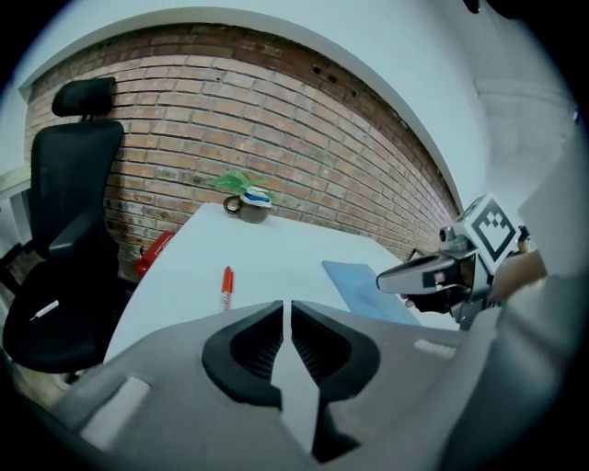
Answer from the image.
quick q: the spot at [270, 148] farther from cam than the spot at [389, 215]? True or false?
false

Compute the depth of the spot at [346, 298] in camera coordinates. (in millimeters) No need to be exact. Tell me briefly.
The depth is 223 millimetres.

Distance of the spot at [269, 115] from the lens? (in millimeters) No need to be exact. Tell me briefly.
Approximately 431 millimetres.

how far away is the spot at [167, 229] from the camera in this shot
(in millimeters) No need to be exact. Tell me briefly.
Depth: 515 millimetres.

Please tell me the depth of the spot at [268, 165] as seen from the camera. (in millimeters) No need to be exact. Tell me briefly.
The camera is 520 millimetres from the spot at [268, 165].

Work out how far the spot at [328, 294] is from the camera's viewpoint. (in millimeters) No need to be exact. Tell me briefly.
About 225 millimetres from the camera.

